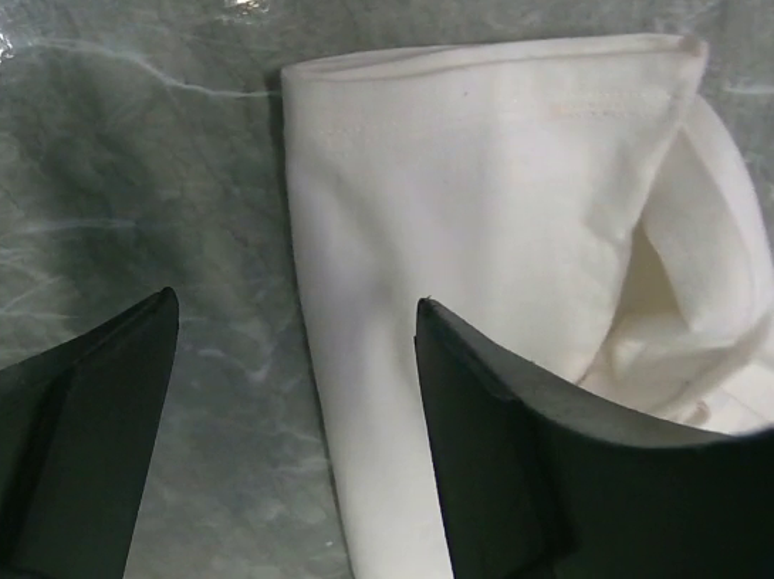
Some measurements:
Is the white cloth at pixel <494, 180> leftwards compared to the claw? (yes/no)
No
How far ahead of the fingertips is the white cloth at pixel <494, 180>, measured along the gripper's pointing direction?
1.6 inches
